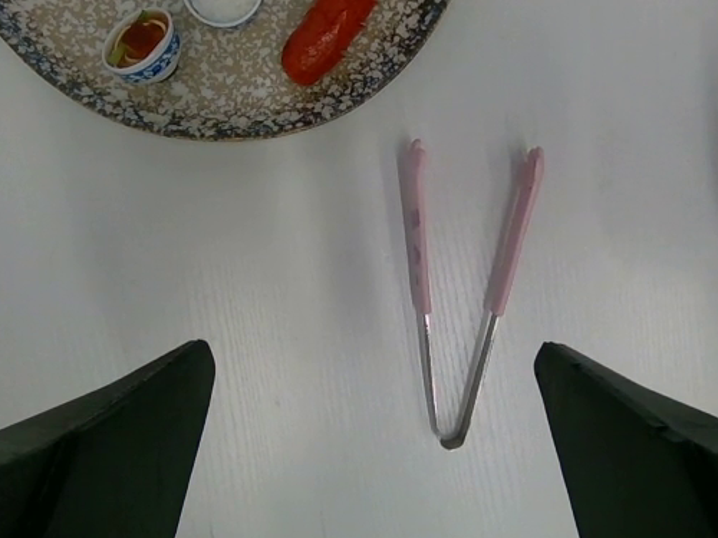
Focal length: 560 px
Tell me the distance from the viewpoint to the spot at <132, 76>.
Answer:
It's about 289 mm away.
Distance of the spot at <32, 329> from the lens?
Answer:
Roughly 329 mm.
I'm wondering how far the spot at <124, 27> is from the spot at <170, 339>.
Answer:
roughly 171 mm
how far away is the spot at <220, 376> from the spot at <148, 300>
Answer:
Just about 61 mm.
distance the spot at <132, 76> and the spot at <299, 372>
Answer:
About 182 mm, straight-line.
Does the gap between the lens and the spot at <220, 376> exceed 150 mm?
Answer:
yep
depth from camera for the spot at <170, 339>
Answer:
Around 331 mm.
